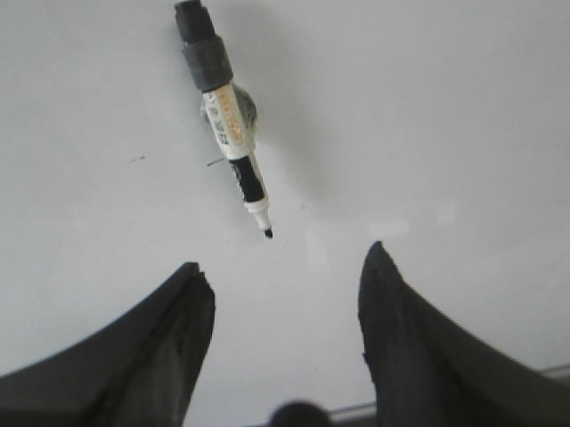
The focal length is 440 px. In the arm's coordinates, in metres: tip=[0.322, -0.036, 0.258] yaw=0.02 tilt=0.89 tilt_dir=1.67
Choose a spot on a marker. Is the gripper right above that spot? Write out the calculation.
Marker: pixel (228, 107)
Spot straight below the gripper: (307, 415)
Offset right in the picture ≈ -0.034 m
Offset up in the picture ≈ 0.119 m
Picture right, in the arm's axes = (cos(yaw), sin(yaw)) = (cos(0.02), sin(0.02)) = (1.000, 0.020)
Picture up, in the arm's axes = (-sin(yaw), cos(yaw)) = (-0.020, 1.000)
Move = offset right × picture right + offset up × picture up = -0.034 × (1.000, 0.020) + 0.119 × (-0.020, 1.000) = (-0.036, 0.118) m
Target = tip + move = (0.322, -0.036) + (-0.036, 0.118) = (0.286, 0.082) m
Distance to move = √((-0.036)² + 0.118²) = 0.123 m
Lined up (within 0.02 m)? 0.123 ≥ 0.02, so no
